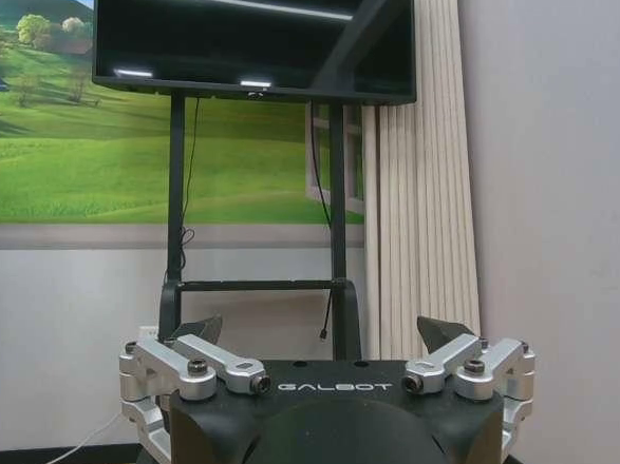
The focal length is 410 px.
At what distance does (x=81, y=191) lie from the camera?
1368mm

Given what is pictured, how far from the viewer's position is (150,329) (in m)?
1.36

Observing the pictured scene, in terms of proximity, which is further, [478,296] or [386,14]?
[478,296]

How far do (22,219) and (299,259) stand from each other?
0.93 meters

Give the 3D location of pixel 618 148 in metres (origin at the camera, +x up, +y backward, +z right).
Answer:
(0.185, -0.922, 0.679)

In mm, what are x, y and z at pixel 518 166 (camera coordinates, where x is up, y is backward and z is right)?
(197, -1243, 619)

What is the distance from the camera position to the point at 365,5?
51.68 inches

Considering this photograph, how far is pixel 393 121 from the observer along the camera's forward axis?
140.4 centimetres

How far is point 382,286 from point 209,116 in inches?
32.85

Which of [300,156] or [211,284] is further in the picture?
[300,156]

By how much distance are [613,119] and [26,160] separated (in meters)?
1.67

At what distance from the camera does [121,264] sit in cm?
137.2

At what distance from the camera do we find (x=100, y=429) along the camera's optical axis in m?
1.33

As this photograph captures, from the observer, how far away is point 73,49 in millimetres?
1397

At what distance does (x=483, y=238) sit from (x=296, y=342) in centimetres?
72.7

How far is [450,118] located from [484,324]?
2.334ft

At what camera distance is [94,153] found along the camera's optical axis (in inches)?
54.43

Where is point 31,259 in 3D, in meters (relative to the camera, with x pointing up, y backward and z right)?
(-0.092, -1.330, -0.912)

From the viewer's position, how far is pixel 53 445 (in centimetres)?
130.7

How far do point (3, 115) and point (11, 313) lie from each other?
0.66 m

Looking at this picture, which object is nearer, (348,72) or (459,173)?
(348,72)
